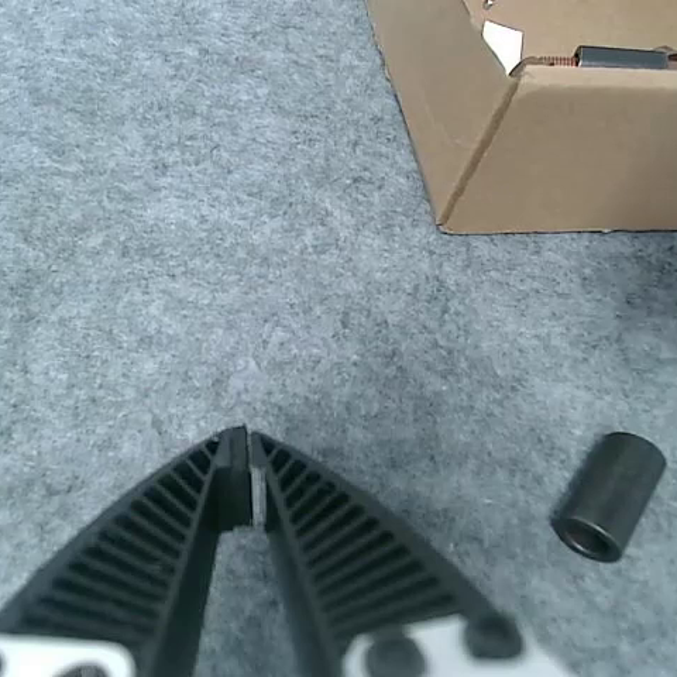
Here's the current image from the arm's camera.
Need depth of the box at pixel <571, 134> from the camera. around 17.3 cm
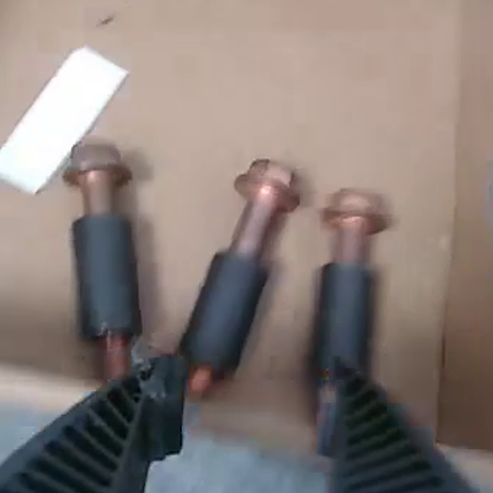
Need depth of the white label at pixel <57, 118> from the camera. around 21.2 cm
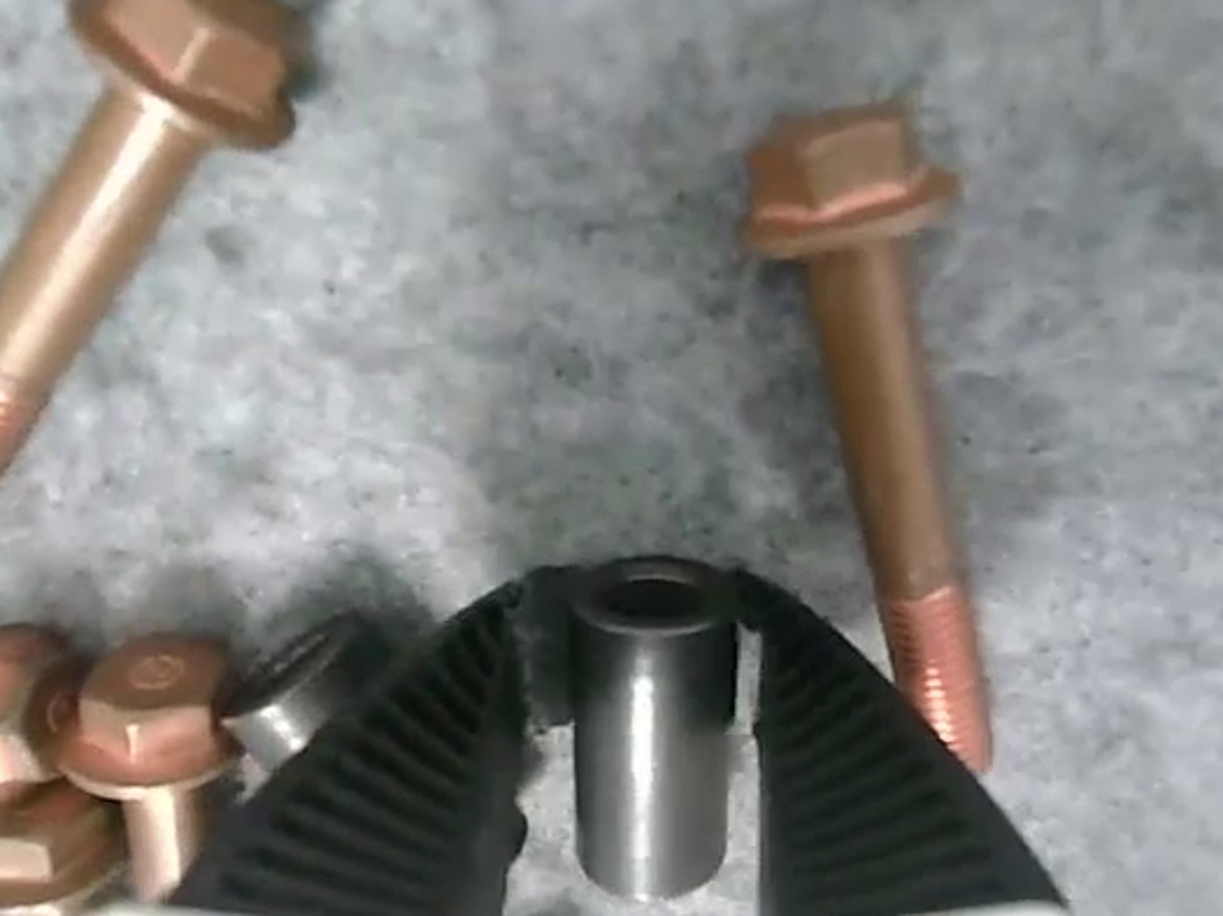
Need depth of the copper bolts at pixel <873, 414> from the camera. around 9.8 cm
